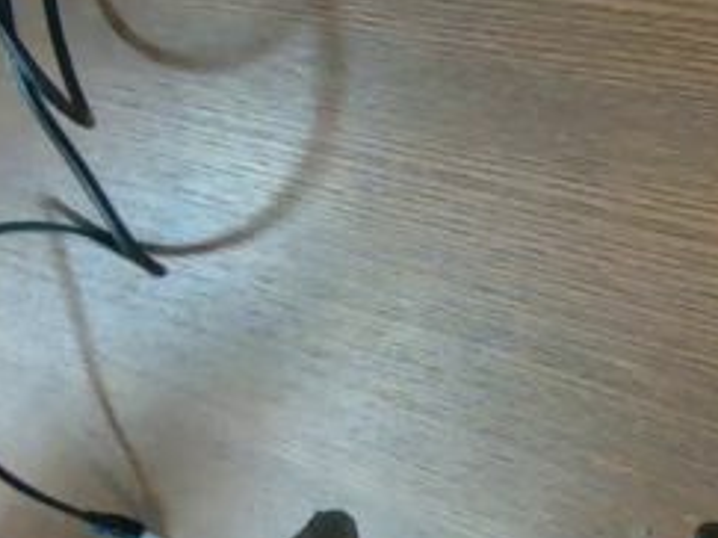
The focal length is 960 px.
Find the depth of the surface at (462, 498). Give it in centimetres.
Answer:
~26.1 centimetres
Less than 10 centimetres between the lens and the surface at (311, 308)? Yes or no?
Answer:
no
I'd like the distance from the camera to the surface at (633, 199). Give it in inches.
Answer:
~7.6 inches
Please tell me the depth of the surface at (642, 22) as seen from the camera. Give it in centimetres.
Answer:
~17.7 centimetres
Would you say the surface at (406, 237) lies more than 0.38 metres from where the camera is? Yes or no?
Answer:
no
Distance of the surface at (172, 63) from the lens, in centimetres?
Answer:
~26.6 centimetres
